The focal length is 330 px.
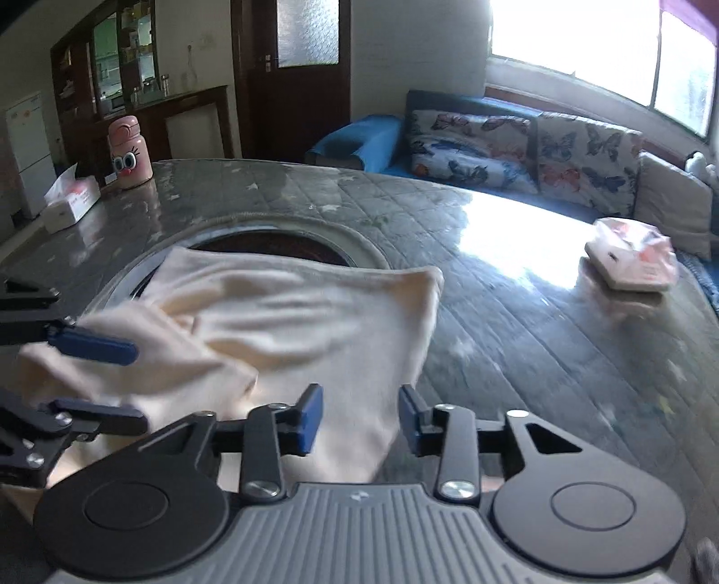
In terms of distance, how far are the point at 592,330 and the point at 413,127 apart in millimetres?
1582

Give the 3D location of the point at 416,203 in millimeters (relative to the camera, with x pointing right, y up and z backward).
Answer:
(77, 146, -432)

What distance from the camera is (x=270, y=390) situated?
212 millimetres

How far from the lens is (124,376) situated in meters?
0.20

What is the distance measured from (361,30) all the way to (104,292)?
1.97 metres

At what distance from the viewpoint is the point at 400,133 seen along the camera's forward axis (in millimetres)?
1516

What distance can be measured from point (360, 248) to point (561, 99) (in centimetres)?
239.9

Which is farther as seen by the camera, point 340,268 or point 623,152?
point 623,152

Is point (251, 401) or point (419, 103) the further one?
point (419, 103)

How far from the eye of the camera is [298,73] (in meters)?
1.84

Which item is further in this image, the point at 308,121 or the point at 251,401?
the point at 308,121

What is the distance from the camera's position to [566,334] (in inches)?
9.96

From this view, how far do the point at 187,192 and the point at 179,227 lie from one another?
0.454 feet

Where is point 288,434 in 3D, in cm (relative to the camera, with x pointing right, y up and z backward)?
(-2.0, -3.5, -8.9)

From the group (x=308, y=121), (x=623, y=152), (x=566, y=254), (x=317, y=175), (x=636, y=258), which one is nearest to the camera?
(x=636, y=258)

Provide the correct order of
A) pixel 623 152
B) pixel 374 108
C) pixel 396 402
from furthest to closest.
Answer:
pixel 374 108
pixel 623 152
pixel 396 402

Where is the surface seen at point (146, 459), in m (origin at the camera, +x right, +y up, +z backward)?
(-0.047, -0.033, -0.058)

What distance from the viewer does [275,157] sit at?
2256 mm

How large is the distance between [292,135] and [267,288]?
224.5 cm

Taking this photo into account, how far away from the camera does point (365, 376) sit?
0.22 m

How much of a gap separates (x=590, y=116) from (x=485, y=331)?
2378 mm

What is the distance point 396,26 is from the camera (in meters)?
1.34

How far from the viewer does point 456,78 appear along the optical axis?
145.8 cm
